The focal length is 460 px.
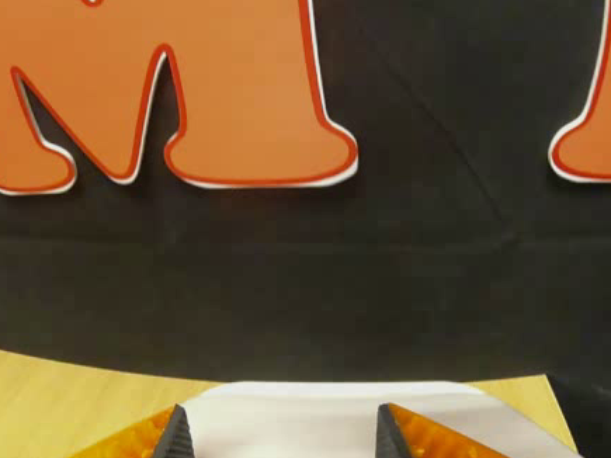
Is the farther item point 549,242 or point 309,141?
point 549,242

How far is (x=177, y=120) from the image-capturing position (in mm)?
303

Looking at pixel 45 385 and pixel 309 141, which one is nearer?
pixel 309 141

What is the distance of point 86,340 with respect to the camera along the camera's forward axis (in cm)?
58.9

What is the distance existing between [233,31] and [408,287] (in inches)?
11.61

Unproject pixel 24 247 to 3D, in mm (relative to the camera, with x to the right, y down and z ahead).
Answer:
(-314, 26, 435)

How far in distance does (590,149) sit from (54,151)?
0.433 meters

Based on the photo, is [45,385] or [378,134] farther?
[45,385]

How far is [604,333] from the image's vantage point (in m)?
0.446

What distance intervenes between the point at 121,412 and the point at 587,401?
0.713 metres

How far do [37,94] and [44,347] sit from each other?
21.58 inches

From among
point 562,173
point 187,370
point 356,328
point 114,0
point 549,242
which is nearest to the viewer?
point 114,0

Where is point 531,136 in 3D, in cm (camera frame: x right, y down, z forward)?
(16.8, -7.6, 29.7)

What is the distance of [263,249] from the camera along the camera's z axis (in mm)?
394

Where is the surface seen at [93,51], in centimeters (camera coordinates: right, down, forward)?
(-14.7, -14.2, 26.8)

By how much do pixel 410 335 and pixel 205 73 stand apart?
364mm

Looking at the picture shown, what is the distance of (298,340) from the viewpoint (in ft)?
1.634

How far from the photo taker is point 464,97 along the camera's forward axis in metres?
0.283

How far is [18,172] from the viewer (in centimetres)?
34.8

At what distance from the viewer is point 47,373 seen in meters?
0.671

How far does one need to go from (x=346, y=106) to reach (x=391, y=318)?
0.262 m

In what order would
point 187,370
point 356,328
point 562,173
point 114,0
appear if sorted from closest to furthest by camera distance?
point 114,0 → point 562,173 → point 356,328 → point 187,370

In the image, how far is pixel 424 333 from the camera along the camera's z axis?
18.50 inches
